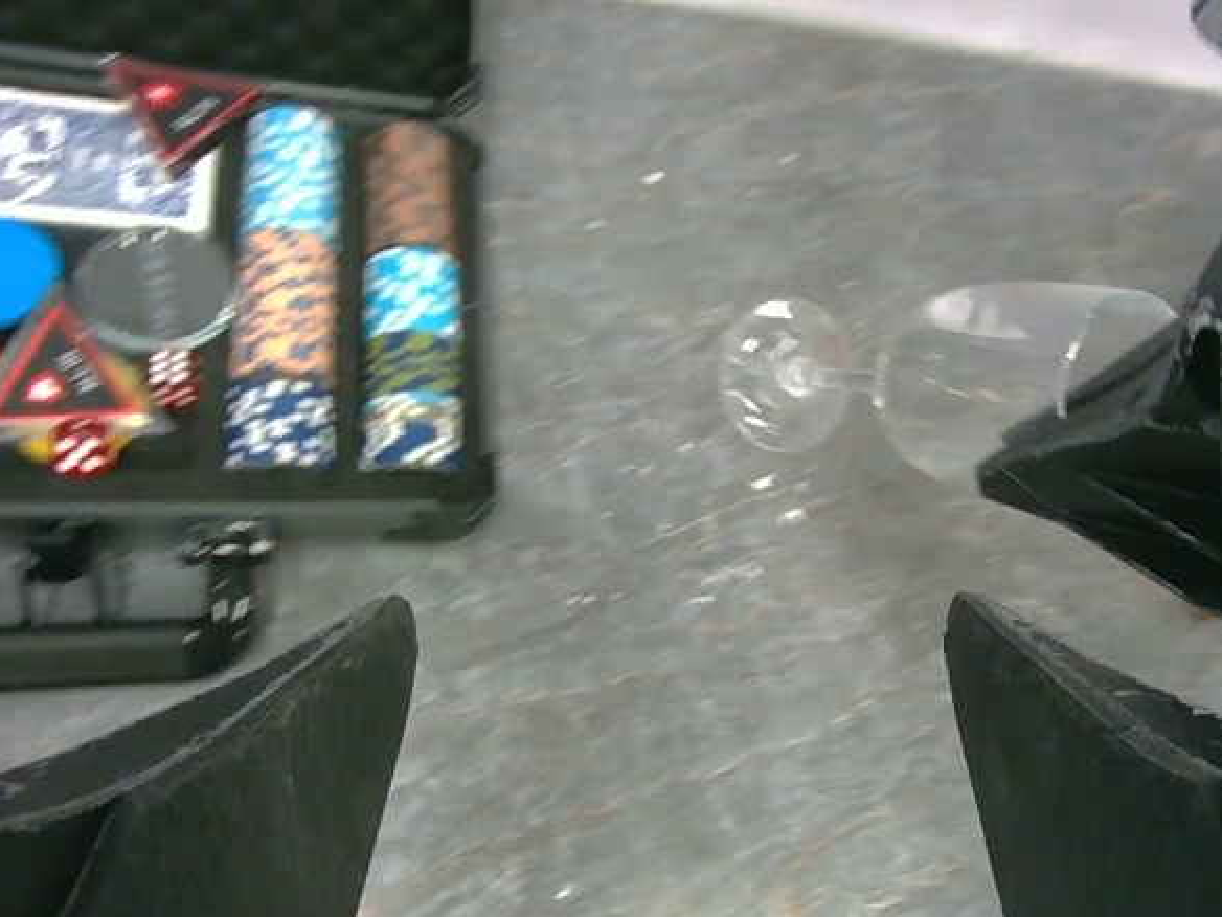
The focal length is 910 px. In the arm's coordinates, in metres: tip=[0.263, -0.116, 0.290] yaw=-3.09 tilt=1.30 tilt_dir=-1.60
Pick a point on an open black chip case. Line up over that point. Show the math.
Open black chip case: pixel (145, 273)
Spot straight below the gripper: (508, 794)
Gap right in the image ≈ -0.171 m
Gap up in the image ≈ 0.195 m
Image right, in the arm's axes = (cos(yaw), sin(yaw)) = (cos(-3.09), sin(-3.09)) = (-0.999, -0.052)
Image up, in the arm's axes = (-sin(yaw), cos(yaw)) = (0.052, -0.999)
Move = gap right × image right + gap up × image up = -0.171 × (-0.999, -0.052) + 0.195 × (0.052, -0.999) = (0.181, -0.186) m
New position = tip + move = (0.263, -0.116) + (0.181, -0.186) = (0.444, -0.302) m
Distance to move = √(0.181² + (-0.186)²) = 0.260 m
Lined up before moving (within 0.02 m)? 0.260 ≥ 0.02, so no
